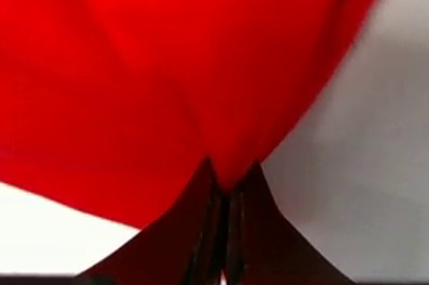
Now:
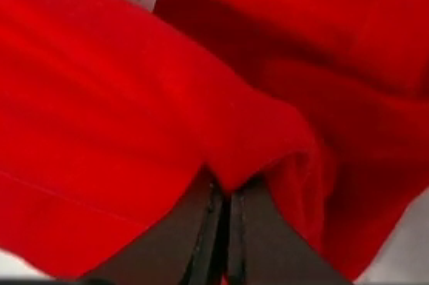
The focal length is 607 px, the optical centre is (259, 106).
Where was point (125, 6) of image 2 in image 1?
out of view
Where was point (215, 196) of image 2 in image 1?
on the gripper
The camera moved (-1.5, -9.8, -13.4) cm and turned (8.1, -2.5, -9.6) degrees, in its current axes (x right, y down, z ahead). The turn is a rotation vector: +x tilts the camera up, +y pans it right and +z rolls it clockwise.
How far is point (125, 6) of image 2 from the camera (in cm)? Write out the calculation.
Same point in image 1: out of view, so can't triangulate
Depth by eye ≈ 16.8 cm
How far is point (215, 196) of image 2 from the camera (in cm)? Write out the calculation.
Same point in image 1: it moves with the camera, so can't triangulate
Depth by eye ≈ 11.6 cm
